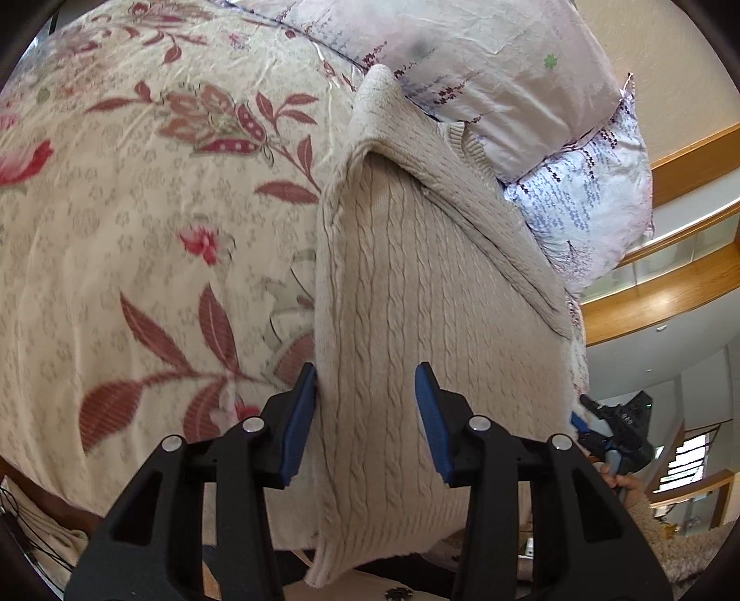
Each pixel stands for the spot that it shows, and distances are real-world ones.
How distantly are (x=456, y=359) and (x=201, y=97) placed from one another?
25.5 cm

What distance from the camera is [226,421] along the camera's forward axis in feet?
0.319

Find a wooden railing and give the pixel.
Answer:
(671, 287)

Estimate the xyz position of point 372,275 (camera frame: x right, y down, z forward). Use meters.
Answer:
(0.003, -0.015, 0.162)

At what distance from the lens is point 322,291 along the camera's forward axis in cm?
13.5

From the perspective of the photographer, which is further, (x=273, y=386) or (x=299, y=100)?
(x=299, y=100)

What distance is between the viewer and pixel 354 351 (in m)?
0.139

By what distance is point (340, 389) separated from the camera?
0.415 ft

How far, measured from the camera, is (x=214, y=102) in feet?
0.426

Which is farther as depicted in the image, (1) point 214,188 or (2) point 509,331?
(2) point 509,331

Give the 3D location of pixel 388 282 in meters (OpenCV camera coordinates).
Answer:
(0.013, -0.012, 0.171)

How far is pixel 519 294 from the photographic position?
32.4 centimetres

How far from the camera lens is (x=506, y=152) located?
35.6 centimetres

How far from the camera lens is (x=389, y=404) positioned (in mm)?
143

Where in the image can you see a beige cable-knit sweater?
(416, 296)

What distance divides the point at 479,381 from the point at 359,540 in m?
0.147

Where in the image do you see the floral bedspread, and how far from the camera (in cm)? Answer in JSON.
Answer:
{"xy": [139, 222], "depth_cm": 9.0}

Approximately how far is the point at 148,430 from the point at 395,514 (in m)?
0.128

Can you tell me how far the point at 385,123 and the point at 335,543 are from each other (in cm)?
28.3

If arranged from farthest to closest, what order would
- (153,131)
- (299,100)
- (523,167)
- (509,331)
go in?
(523,167), (509,331), (299,100), (153,131)
